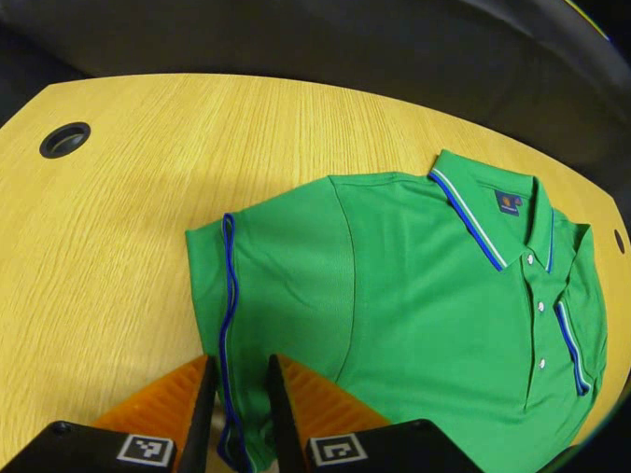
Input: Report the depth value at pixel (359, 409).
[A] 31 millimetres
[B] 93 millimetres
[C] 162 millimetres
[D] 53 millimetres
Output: [B] 93 millimetres
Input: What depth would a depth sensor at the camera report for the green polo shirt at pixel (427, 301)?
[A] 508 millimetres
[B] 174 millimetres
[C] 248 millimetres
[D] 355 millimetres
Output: [B] 174 millimetres
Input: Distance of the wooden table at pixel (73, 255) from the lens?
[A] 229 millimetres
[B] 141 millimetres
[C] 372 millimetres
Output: [B] 141 millimetres
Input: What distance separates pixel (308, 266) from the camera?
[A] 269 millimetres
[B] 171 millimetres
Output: [B] 171 millimetres
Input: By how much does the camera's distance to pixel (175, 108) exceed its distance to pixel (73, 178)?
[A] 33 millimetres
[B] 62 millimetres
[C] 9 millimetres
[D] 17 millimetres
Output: [B] 62 millimetres
